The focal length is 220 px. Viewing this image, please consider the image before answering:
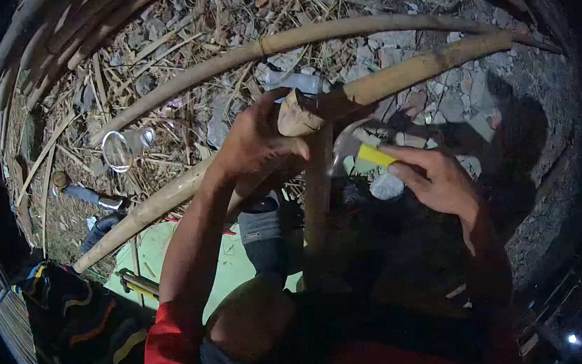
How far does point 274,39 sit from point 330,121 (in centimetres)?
19.6

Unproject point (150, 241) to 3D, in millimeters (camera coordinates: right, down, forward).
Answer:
(-443, 188, 556)

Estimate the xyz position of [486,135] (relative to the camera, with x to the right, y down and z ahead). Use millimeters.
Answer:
(592, -136, 439)

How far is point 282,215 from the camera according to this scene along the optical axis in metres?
0.488

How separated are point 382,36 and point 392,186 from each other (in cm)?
34.2

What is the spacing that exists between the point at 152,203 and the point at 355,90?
510mm

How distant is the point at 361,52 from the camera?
0.379 meters

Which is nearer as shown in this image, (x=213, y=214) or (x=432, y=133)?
(x=213, y=214)

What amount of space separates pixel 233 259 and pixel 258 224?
0.185 meters

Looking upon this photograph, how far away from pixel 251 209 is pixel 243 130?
0.242m

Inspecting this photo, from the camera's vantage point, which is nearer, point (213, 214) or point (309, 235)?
point (213, 214)

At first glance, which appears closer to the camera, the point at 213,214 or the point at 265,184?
the point at 213,214

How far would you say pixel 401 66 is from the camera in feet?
1.122

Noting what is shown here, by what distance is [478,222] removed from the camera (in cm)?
50.4

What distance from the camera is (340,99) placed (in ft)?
1.349

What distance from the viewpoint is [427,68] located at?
1.095 feet

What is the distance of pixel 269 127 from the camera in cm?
29.6

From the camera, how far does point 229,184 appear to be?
0.950 ft

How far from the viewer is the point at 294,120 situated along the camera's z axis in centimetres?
29.4

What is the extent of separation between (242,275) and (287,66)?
0.573 metres

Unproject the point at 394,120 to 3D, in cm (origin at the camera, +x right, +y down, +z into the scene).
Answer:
(23.2, -13.6, 43.1)
